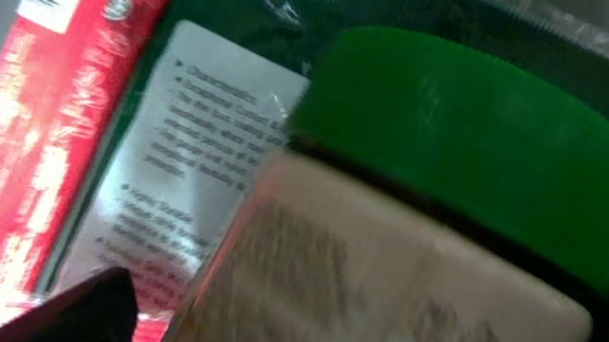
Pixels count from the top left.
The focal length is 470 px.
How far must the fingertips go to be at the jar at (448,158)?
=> Roughly 1.6 inches.
